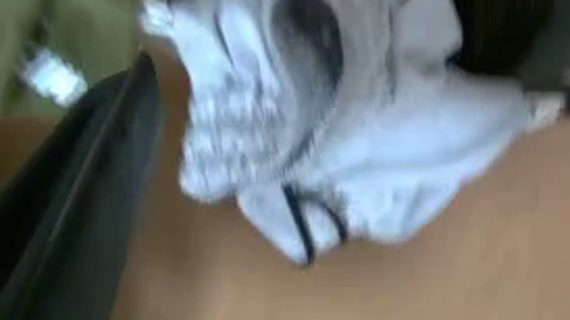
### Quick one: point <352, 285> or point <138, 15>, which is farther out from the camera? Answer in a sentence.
Point <352, 285> is the more distant one.

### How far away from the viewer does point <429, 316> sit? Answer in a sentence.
It's roughly 0.752 m from the lens.

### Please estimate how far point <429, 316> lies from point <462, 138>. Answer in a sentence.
The distance is about 0.483 m.

